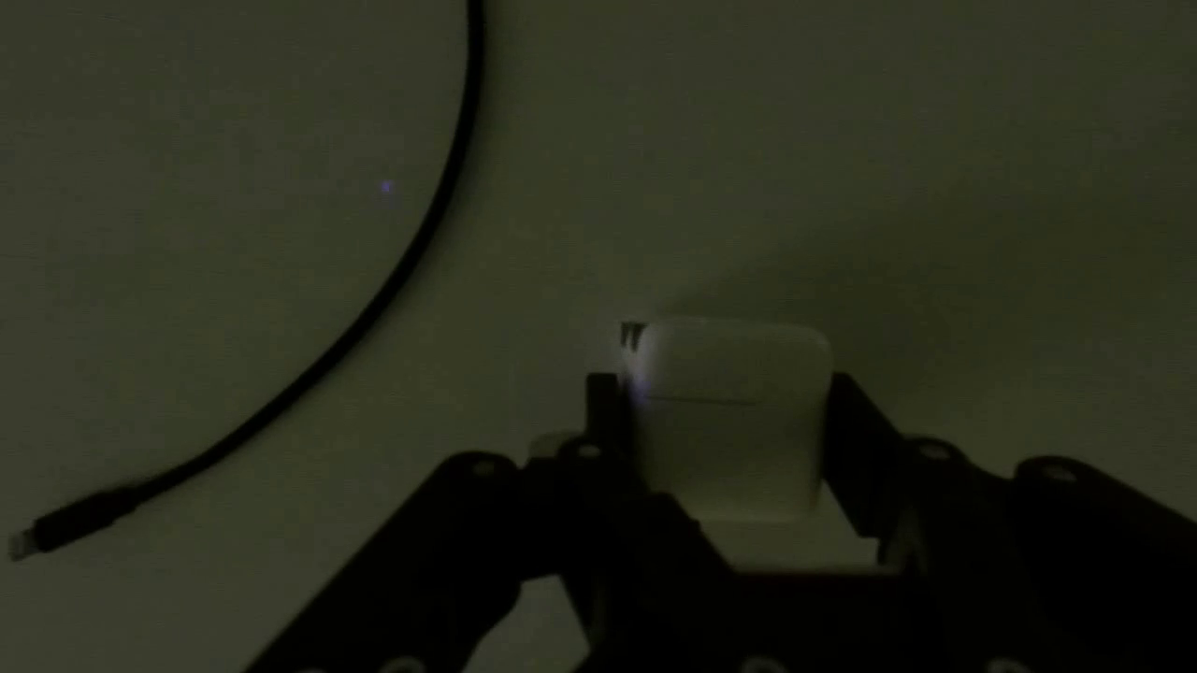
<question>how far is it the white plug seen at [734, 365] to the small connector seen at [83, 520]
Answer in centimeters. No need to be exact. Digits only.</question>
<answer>16</answer>
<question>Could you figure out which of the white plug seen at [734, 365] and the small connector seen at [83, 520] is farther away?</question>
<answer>small connector</answer>
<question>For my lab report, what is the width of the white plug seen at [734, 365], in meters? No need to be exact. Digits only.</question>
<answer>0.04</answer>
